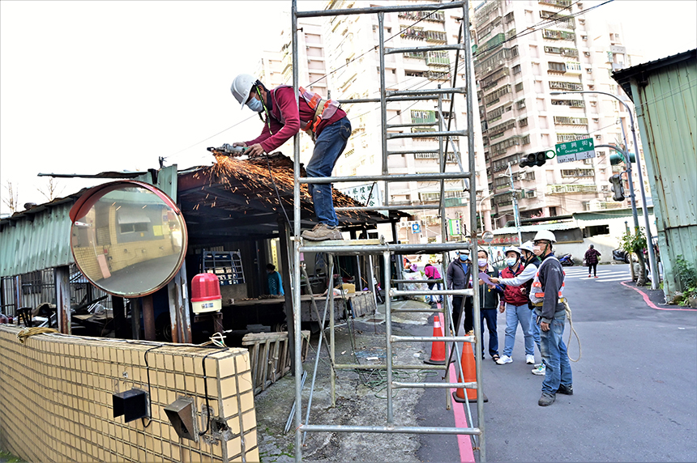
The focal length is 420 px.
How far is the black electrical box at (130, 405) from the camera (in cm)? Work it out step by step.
Opposite edges: (112, 405), (148, 405)
Real size ≈ 23.1 cm
Apparent size = 148 − 112 = 36 px
Distance = focal length × real size ÷ apparent size = 420 × 23.1 ÷ 36 = 269.5 cm
